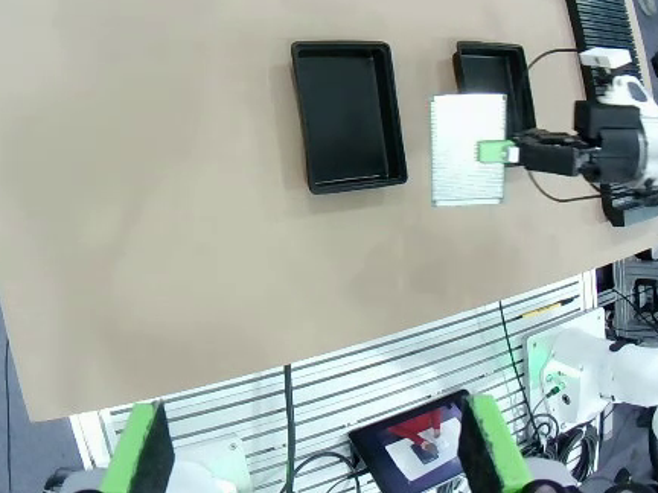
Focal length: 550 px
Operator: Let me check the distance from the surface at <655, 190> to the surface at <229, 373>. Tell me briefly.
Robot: ~54.6 cm
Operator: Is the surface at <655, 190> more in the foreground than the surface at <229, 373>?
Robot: Yes.
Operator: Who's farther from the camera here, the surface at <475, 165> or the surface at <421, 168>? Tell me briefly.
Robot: It's the surface at <421, 168>.
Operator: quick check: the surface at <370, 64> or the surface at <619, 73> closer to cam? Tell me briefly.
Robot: The nearer one is the surface at <619, 73>.
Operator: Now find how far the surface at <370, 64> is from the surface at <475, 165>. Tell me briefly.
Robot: They're about 23.6 cm apart.
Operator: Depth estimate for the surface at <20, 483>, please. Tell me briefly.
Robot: Looks like 127.7 cm.
